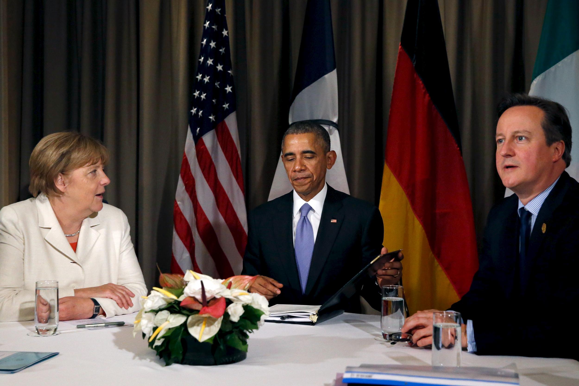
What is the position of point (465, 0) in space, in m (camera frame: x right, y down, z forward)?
(1.25, -1.36, 3.71)

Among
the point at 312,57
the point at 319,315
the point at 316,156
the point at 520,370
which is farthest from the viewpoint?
the point at 312,57

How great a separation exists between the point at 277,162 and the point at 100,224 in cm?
154

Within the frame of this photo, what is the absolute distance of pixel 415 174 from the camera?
326cm

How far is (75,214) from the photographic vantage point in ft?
8.50

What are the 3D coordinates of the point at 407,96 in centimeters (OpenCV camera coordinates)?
(74, -61, 329)

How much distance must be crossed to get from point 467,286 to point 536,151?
1.38 m

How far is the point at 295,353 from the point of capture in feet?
5.29

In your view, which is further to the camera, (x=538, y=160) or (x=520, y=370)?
(x=538, y=160)

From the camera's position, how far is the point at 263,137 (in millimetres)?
3869

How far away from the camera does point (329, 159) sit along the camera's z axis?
3.06 metres

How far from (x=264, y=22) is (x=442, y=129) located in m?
1.59

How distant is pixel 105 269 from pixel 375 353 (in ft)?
4.99

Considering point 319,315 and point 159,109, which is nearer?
point 319,315

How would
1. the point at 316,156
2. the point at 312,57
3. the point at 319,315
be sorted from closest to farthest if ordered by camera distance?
1. the point at 319,315
2. the point at 316,156
3. the point at 312,57

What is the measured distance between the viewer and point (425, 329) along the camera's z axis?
1652 mm

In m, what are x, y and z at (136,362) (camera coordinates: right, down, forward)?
(-0.44, 0.49, 1.52)

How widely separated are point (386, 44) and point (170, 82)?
1.66 metres

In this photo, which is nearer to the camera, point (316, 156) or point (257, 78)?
point (316, 156)

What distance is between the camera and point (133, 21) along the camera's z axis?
405 centimetres

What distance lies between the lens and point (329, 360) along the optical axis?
5.03 feet

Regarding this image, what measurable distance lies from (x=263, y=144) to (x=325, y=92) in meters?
0.67

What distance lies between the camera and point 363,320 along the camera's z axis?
7.10 feet
